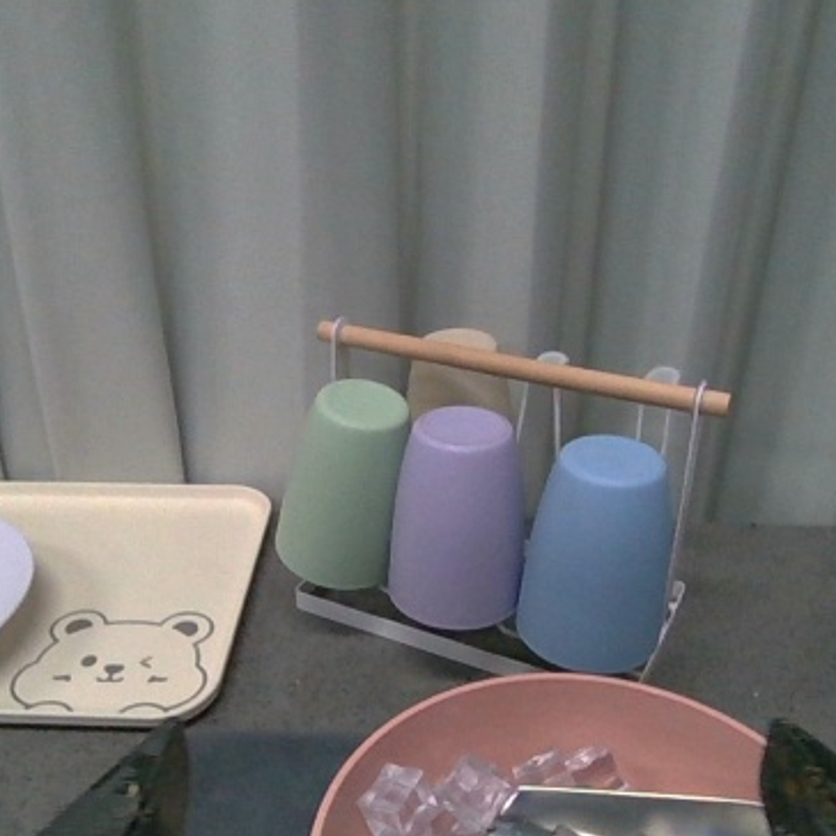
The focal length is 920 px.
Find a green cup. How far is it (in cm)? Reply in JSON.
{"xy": [331, 538], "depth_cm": 52.6}
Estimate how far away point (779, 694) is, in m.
0.54
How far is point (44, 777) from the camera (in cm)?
48.9
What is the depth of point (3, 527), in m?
0.65
